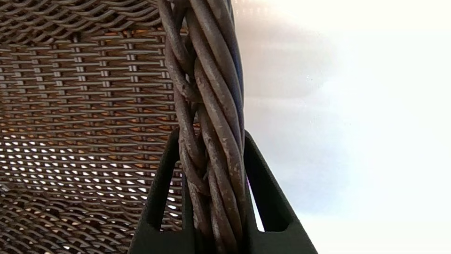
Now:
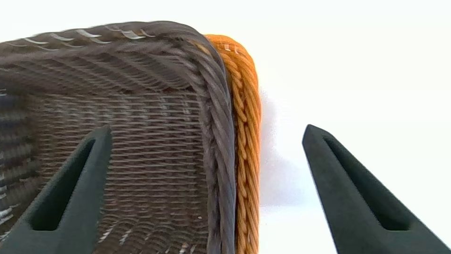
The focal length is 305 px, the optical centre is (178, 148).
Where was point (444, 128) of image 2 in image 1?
[392, 21]
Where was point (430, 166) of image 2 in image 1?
[374, 60]
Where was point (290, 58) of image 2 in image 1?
out of view
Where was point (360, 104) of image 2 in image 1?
out of view
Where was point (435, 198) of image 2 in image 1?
[375, 91]
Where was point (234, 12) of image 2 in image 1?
out of view
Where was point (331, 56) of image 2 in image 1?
out of view
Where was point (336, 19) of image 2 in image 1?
out of view
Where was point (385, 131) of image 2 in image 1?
[339, 25]
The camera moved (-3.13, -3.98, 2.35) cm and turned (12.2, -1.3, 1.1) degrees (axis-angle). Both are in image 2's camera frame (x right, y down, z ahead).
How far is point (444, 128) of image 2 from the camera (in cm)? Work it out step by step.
Match in image 1: (392, 21)
Lens distortion: small
With the camera's turn undone = (392, 21) rotated by (-12.2, 1.3, -1.1) degrees = (387, 87)
Shift in x = 387 - 444 = -57 px
Pixels from centre = 387 - 178 = 209 px
Depth = (focal length × move right - pixels from centre × move ahead) / shift = (305 × (-3.13) - 209 × 2.35) / (-57) = (-954.65 - 491.15) / (-57) = -1445.8 / (-57) = 25.4 cm
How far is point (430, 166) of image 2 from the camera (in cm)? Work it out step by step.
Match in image 1: (374, 60)
Lens distortion: small
With the camera's turn undone = (374, 60) rotated by (-12.2, 1.3, -1.1) degrees = (375, 123)
Shift in x = 375 - 430 = -55 px
Pixels from centre = 375 - 178 = 197 px
Depth = (focal length × move right - pixels from centre × move ahead) / shift = (305 × (-3.13) - 197 × 2.35) / (-55) = (-954.65 - 462.95) / (-55) = -1417.6 / (-55) = 25.8 cm
